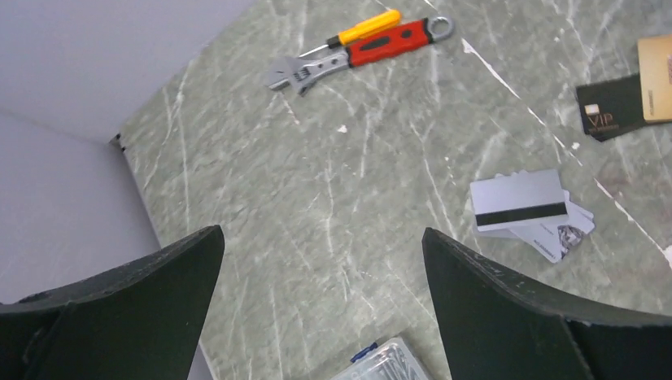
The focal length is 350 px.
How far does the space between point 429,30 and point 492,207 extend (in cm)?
22.5

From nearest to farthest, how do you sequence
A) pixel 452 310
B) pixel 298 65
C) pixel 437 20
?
pixel 452 310, pixel 437 20, pixel 298 65

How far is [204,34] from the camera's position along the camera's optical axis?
1.808 ft

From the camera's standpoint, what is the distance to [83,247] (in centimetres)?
46.1

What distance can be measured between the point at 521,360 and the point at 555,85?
39.2 centimetres

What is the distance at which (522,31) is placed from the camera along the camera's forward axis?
395 millimetres

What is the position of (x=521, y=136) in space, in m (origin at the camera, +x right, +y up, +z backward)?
(0.200, 0.058, -0.378)

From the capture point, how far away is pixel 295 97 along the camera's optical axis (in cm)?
48.9

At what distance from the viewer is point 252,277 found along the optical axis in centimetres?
46.7

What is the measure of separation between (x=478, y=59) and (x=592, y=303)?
1.293 feet

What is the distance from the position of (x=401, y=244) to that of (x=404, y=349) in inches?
4.39

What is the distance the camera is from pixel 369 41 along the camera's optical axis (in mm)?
444

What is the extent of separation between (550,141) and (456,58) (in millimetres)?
143

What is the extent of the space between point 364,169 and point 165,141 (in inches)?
13.35

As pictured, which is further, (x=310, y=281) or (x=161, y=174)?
(x=161, y=174)

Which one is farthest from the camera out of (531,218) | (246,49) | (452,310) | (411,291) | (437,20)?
(246,49)

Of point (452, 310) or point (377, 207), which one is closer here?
point (452, 310)

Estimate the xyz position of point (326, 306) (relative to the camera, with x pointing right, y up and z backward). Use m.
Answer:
(-0.011, -0.141, -0.425)

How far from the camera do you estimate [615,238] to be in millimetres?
334

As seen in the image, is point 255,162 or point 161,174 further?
point 161,174

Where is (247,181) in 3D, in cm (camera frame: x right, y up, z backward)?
(-12.4, 1.3, -49.5)

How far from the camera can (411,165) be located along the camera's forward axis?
1.364 feet

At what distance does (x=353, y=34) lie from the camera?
1.486 ft
